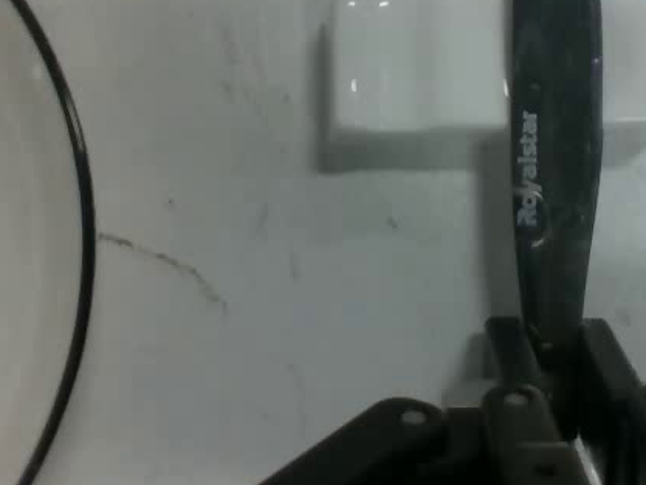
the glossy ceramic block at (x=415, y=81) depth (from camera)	20 cm
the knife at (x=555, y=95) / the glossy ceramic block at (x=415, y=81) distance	3 cm
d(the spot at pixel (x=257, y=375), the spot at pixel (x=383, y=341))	3 cm
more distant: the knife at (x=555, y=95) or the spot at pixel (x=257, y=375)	the spot at pixel (x=257, y=375)
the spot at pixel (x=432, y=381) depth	21 cm
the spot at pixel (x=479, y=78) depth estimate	20 cm
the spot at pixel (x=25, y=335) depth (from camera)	21 cm
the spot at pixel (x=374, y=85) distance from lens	20 cm
